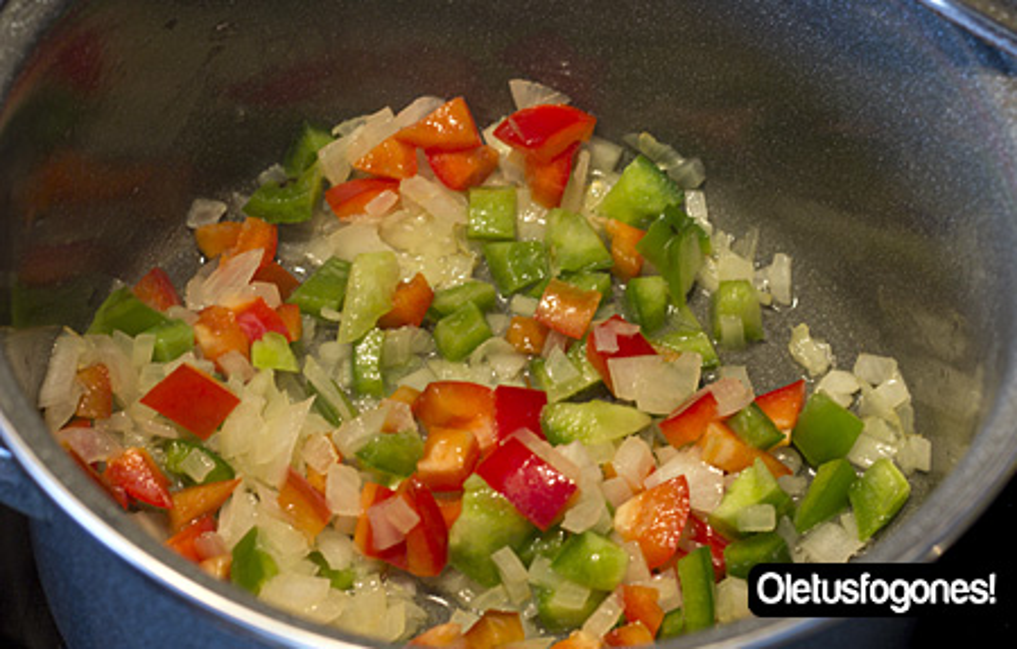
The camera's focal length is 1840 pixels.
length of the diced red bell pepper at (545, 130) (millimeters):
23
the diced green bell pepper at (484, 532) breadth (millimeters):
17
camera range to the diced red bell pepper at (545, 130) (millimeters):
417
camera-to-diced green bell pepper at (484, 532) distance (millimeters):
361
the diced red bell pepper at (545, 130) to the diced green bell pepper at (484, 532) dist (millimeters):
102
